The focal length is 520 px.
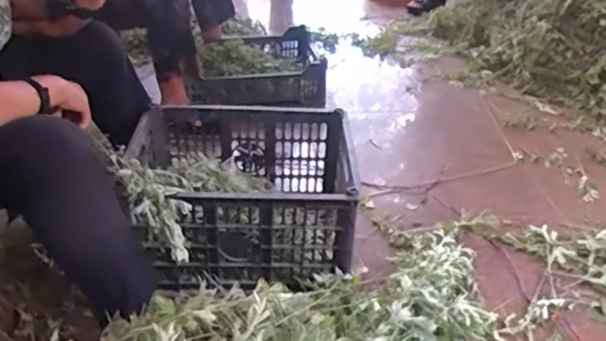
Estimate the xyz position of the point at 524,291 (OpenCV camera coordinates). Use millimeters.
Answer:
(506, 275, 1176)

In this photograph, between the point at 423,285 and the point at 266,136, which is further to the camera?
the point at 266,136

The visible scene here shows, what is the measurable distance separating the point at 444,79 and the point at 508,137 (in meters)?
0.451

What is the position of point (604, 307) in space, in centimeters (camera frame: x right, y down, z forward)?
(67.8, 30.6, 115.3)

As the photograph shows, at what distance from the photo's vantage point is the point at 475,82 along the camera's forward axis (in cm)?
203.6

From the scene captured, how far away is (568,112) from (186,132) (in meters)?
1.437

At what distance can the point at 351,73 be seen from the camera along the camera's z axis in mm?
2231

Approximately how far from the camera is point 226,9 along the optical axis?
6.602 ft

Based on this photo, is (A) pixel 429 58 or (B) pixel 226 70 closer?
(B) pixel 226 70

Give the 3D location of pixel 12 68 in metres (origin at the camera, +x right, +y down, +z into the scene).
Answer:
(-0.593, -0.210, 1.062)

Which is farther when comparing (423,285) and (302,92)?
(302,92)

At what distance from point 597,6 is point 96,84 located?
194.2 centimetres

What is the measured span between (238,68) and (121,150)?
77.4cm

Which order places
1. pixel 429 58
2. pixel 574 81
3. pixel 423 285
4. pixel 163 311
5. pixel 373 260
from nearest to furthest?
pixel 163 311 → pixel 423 285 → pixel 373 260 → pixel 574 81 → pixel 429 58

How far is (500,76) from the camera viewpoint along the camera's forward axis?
2.097 m

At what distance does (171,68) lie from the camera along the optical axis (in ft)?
5.018

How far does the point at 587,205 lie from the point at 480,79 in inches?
29.80

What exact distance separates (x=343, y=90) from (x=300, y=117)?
0.989 m

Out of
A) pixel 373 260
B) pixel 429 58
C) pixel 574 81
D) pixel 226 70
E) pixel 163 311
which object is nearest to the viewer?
pixel 163 311

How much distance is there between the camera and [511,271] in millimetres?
1224

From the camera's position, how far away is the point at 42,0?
0.947m

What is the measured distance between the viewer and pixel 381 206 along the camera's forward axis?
140.7 cm

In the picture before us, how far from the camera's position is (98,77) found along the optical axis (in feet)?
3.754
